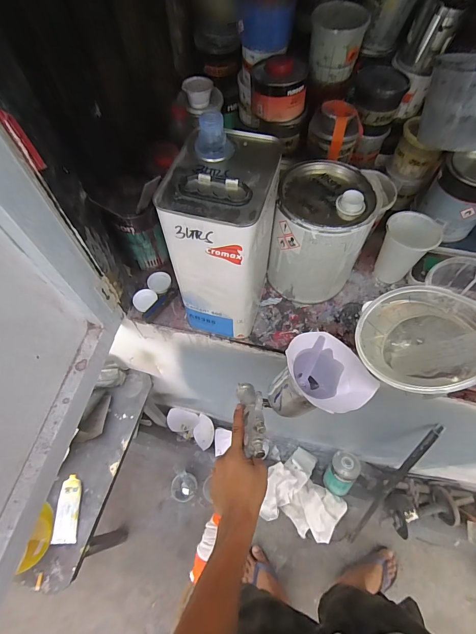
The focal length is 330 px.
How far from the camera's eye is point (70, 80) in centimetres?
44.3

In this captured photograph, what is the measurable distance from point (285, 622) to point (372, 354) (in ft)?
1.486

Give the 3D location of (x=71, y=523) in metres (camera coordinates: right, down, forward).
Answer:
(-0.409, 0.506, 0.800)

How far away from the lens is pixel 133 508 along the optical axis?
1303 millimetres

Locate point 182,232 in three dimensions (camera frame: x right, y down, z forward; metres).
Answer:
(-0.065, -0.098, 0.381)

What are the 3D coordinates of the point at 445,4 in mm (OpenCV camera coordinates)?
(337, -508, 531)

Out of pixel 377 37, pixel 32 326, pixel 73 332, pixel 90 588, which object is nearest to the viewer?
pixel 32 326

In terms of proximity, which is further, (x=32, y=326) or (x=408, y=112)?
(x=408, y=112)

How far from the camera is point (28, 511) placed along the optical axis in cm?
44.7

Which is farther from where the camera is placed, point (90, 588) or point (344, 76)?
point (90, 588)

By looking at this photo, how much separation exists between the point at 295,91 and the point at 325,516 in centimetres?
133.0

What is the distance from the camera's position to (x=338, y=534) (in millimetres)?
1226

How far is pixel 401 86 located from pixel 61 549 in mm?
1221

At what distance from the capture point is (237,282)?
441mm

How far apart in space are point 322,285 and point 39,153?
0.454 metres

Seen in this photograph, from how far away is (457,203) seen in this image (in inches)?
23.37

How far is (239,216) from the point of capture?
0.356 metres

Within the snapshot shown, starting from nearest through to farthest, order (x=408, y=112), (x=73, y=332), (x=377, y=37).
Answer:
(x=73, y=332) → (x=377, y=37) → (x=408, y=112)

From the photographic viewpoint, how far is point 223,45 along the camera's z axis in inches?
25.57

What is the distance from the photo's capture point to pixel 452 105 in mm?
529

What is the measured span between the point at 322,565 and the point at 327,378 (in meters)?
1.092

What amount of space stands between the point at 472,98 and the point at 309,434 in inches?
46.21

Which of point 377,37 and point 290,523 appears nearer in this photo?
point 377,37
